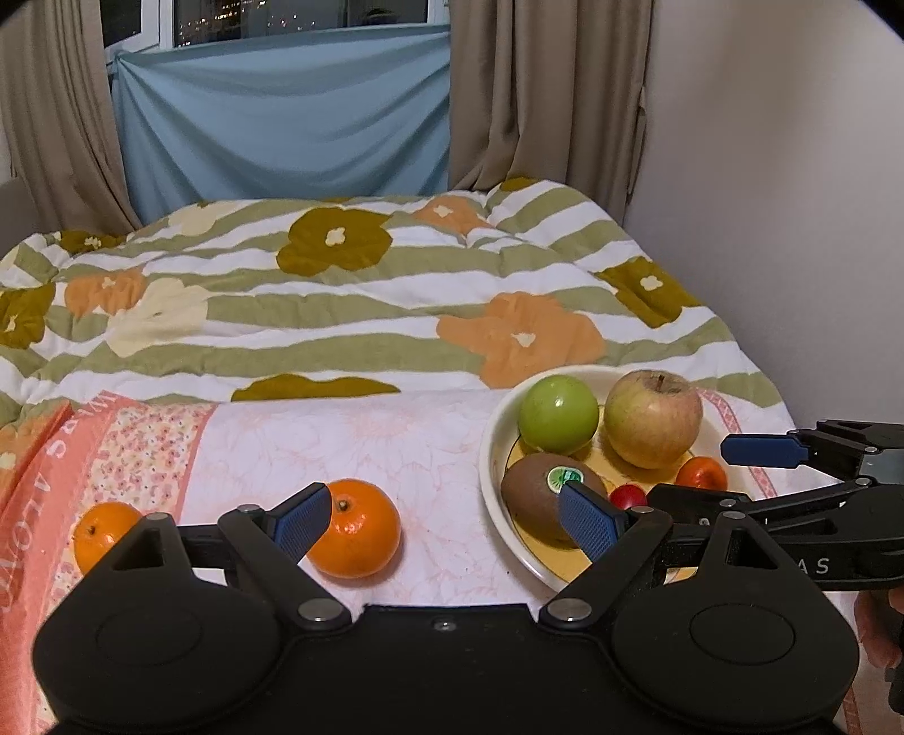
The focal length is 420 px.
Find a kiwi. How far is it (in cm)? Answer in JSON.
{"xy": [531, 483], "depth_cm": 23.5}
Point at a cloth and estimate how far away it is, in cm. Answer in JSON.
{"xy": [346, 111], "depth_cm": 111.5}
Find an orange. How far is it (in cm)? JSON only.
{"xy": [362, 537], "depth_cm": 20.9}
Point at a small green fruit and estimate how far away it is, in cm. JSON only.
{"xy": [560, 411], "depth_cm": 26.7}
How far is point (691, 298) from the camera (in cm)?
76.0
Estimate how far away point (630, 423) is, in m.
0.258
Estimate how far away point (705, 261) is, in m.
0.977
